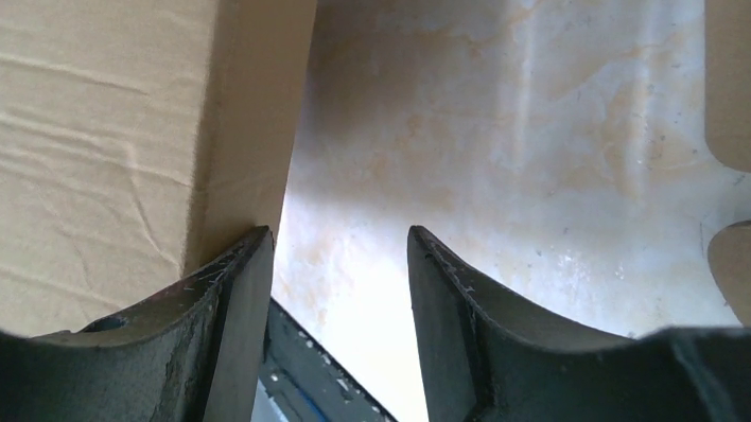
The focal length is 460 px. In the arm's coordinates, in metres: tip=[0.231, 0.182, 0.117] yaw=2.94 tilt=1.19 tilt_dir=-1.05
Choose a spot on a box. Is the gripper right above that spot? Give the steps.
Box: pixel (144, 42)
Going straight down, the gripper lands at: (543, 205)
Error right in the image ≈ -0.015 m
Error up in the image ≈ 0.057 m
Image right, in the arm's axes = (cos(yaw), sin(yaw)) = (cos(2.94), sin(2.94)) = (-0.980, 0.200)
Image up, in the arm's axes = (-sin(yaw), cos(yaw)) = (-0.200, -0.980)
Move = error right * image right + error up * image up = -0.015 * (-0.980, 0.200) + 0.057 * (-0.200, -0.980) = (0.003, -0.059) m
New position = tip + move = (0.231, 0.182) + (0.003, -0.059) = (0.234, 0.123) m
Distance to move = sqrt(0.003^2 + (-0.059)^2) = 0.059 m
Lined up (within 0.02 m)? 0.059 >= 0.02, so no
